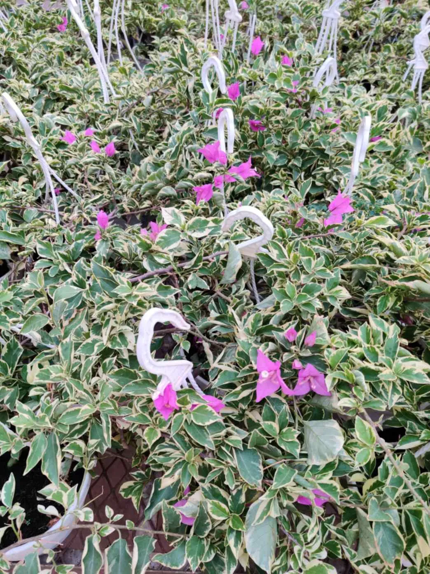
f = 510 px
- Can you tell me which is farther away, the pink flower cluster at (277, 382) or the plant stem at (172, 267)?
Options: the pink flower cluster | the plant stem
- the plant stem
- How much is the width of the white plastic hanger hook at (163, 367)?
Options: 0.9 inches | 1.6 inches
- 1.6 inches
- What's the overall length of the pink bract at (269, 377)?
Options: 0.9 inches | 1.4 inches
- 1.4 inches
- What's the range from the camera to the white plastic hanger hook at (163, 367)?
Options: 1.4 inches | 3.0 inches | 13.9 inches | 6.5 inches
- 13.9 inches
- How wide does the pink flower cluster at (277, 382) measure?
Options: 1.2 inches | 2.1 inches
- 2.1 inches
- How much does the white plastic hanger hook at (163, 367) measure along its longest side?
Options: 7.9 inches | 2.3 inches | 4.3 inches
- 2.3 inches
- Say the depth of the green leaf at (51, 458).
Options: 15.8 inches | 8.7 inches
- 15.8 inches
